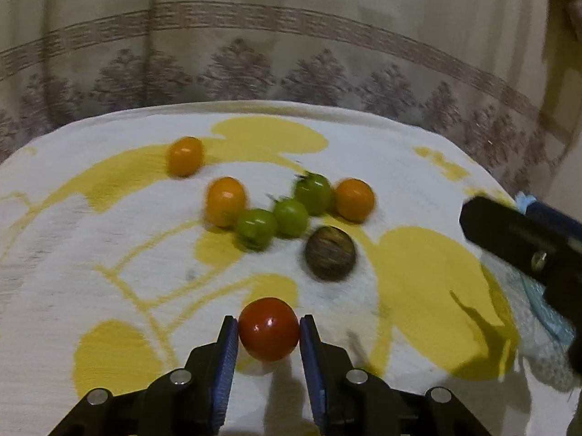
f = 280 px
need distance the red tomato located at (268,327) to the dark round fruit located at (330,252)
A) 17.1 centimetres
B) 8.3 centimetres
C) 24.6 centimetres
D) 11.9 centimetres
B
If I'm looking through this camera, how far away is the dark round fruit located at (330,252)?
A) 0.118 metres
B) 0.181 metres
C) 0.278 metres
B
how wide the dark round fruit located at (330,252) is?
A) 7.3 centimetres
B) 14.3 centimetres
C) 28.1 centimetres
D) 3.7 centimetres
D
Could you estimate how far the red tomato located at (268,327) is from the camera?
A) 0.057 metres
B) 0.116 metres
B
